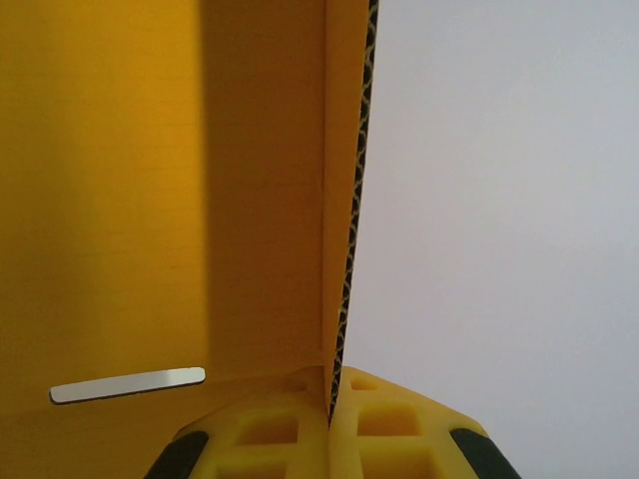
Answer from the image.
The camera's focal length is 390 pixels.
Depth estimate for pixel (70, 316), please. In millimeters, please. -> The camera is 101 millimeters from pixel (70, 316).
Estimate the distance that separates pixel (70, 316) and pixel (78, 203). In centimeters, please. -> Just about 3.1 centimeters.
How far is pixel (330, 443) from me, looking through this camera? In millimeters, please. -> Estimated at 62 millimeters.
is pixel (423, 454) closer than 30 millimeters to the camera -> no
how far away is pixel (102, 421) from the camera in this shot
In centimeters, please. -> 10.9 centimeters or so.
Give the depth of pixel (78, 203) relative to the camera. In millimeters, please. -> I'd say 93 millimeters.
